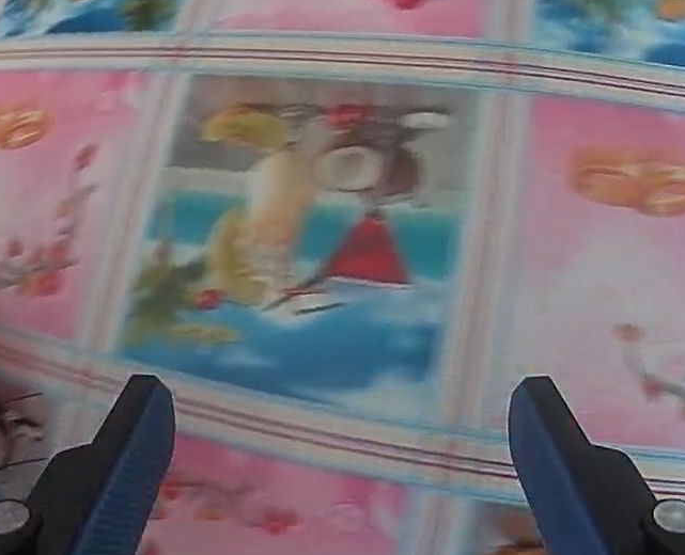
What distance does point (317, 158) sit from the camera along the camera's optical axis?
0.25m

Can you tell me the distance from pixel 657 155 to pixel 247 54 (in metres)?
0.17

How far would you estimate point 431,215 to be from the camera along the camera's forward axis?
0.23m

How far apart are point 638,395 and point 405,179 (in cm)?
11.4

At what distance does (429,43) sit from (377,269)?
0.10 metres

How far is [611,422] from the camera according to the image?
0.20 metres

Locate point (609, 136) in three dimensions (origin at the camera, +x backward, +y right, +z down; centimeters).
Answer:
(-22.7, 10.0, -5.1)

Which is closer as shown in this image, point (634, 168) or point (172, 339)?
point (634, 168)

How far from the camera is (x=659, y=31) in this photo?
233 millimetres

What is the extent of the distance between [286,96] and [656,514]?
22.0 centimetres

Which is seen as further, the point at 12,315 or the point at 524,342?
the point at 12,315

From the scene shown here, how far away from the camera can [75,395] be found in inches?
9.78

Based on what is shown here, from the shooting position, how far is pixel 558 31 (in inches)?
9.52

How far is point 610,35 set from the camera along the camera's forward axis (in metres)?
0.24

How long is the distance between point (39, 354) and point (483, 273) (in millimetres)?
183

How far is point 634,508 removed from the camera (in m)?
0.08

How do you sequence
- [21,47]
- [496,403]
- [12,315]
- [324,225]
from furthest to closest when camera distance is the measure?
1. [21,47]
2. [12,315]
3. [324,225]
4. [496,403]

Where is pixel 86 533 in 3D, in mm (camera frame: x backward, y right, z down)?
(-78, -34, 35)

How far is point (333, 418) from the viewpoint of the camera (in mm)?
225

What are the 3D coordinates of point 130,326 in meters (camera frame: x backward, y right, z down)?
(-0.250, -0.083, 0.020)

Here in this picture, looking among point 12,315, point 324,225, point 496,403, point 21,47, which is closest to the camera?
point 496,403

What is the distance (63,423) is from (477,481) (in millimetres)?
161

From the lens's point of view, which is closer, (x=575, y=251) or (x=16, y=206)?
(x=575, y=251)
